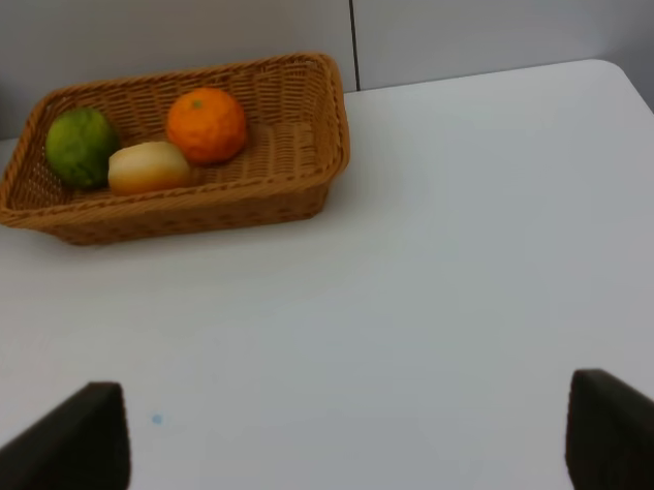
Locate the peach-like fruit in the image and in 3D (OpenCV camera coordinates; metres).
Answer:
[148, 165], at (-0.144, -0.064, 0.505)

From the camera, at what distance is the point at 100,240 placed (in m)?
0.550

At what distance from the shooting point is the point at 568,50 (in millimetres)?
658

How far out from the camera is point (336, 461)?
15.30 inches

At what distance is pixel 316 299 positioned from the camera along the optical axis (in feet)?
1.589

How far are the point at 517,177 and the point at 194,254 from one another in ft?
0.954

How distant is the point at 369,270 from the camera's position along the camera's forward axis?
499 millimetres

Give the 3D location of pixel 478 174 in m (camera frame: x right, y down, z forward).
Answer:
(0.137, -0.064, 0.563)

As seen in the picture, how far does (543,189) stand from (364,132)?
7.37 inches

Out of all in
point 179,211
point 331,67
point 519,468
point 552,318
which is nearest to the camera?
point 519,468

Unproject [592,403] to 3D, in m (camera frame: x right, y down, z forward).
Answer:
(0.046, 0.027, 0.108)

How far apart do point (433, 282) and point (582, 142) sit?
0.714ft

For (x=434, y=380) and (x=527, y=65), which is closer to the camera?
(x=434, y=380)

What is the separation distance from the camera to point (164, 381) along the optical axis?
1.472 feet

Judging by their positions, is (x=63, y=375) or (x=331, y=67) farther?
(x=331, y=67)

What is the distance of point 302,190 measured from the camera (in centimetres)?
48.5

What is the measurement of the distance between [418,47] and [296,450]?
42.8 cm

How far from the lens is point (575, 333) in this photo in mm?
433
